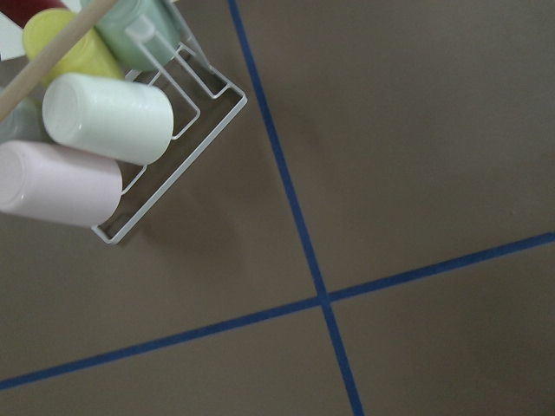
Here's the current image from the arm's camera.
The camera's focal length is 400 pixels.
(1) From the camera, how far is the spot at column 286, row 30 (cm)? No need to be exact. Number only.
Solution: 47
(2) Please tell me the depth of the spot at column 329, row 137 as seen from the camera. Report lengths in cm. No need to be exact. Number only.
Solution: 44
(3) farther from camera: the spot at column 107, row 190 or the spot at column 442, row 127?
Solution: spot at column 442, row 127
